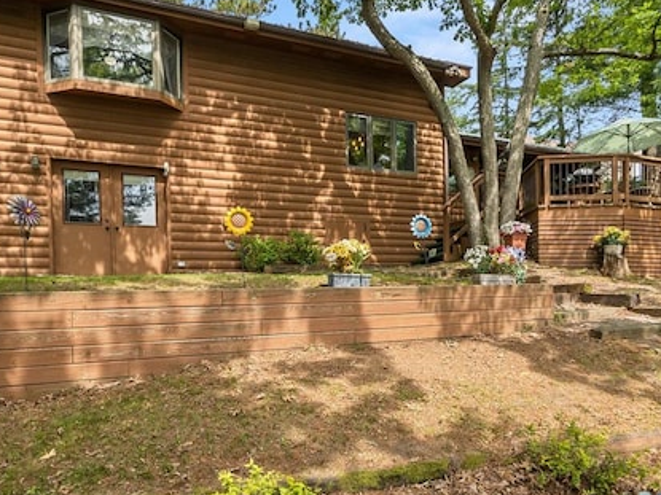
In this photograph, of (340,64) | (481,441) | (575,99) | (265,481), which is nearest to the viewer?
(265,481)

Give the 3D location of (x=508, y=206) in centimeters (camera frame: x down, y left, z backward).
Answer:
(-82, -356, -923)

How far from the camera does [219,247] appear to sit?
979 cm

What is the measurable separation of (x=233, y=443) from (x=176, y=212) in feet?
22.5

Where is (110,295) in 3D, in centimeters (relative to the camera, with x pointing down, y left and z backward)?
(42, 191, -429)

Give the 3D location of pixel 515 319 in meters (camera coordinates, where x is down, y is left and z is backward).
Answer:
(0.93, -2.42, -6.06)

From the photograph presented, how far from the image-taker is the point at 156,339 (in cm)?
441

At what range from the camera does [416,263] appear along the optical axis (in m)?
11.5

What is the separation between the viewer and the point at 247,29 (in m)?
9.38

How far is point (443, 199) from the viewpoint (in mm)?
11795

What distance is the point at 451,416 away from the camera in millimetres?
3920

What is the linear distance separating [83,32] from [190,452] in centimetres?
799

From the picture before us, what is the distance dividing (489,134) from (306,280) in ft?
16.5

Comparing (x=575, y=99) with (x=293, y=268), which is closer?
(x=293, y=268)

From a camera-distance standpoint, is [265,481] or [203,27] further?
[203,27]

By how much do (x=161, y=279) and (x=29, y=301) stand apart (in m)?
2.87

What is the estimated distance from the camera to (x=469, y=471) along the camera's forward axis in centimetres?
325

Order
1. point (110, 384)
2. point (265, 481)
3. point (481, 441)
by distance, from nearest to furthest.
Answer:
point (265, 481) < point (481, 441) < point (110, 384)

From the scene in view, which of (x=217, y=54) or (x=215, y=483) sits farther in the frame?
(x=217, y=54)

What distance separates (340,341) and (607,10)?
13721mm

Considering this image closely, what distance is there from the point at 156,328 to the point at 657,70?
75.3 ft

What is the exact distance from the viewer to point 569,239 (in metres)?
10.7

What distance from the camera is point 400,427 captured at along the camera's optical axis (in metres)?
3.71
